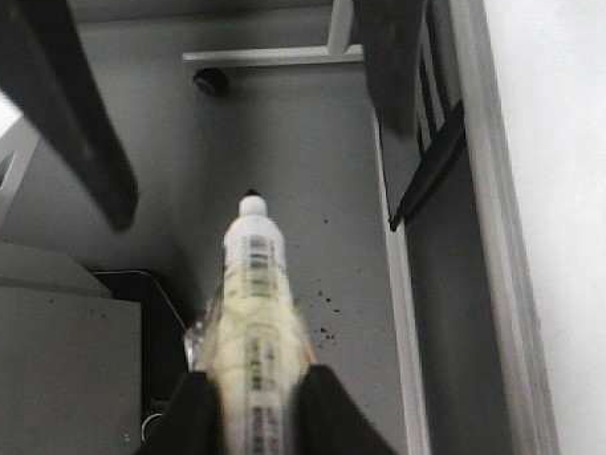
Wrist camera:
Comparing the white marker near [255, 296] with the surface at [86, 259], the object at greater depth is the surface at [86, 259].
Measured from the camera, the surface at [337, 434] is 3.5 in away.
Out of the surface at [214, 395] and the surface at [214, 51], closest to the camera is the surface at [214, 395].
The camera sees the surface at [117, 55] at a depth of 52.0 in.
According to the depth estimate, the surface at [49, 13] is 5.6 in from the camera.
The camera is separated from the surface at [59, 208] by 48.0 in.
